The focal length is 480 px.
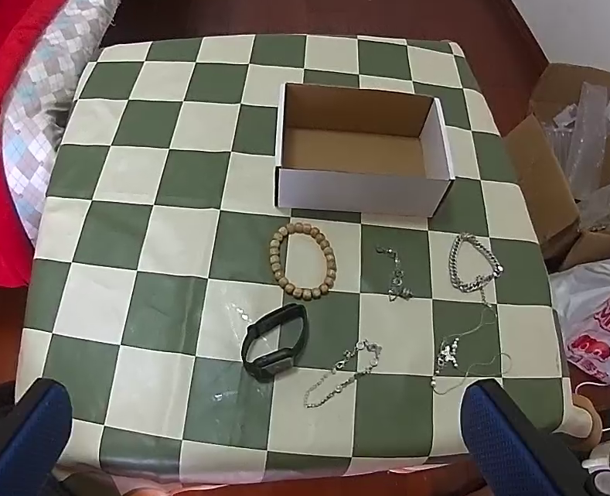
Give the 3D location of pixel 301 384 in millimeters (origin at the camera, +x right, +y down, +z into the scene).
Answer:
(-2, 126, 428)

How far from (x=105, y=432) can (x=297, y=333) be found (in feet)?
0.68

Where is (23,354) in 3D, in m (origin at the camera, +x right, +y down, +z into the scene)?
(-0.284, 0.110, 0.413)

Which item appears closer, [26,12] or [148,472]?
[148,472]

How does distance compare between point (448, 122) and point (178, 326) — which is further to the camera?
point (448, 122)

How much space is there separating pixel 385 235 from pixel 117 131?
1.152 ft

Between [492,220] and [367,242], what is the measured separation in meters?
0.16

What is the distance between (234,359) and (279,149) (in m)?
0.21

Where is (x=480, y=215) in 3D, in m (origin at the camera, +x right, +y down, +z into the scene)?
(0.207, -0.038, 0.532)

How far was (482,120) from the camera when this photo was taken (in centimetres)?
60.7

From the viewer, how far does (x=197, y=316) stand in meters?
0.45

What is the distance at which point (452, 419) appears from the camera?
1.380 feet

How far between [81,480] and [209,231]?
296 mm

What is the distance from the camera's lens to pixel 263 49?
0.64 meters

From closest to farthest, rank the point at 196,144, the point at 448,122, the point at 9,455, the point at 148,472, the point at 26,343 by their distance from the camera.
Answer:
1. the point at 9,455
2. the point at 148,472
3. the point at 26,343
4. the point at 196,144
5. the point at 448,122

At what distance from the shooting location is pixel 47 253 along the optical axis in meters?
0.47

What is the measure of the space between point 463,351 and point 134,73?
550 millimetres

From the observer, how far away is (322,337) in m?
0.45

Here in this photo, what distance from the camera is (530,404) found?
0.43 metres

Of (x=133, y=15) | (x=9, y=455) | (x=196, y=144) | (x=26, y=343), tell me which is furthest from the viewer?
(x=133, y=15)

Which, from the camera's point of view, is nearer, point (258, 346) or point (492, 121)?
point (258, 346)

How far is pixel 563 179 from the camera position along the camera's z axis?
88.8cm

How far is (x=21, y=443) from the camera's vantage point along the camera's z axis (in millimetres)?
78
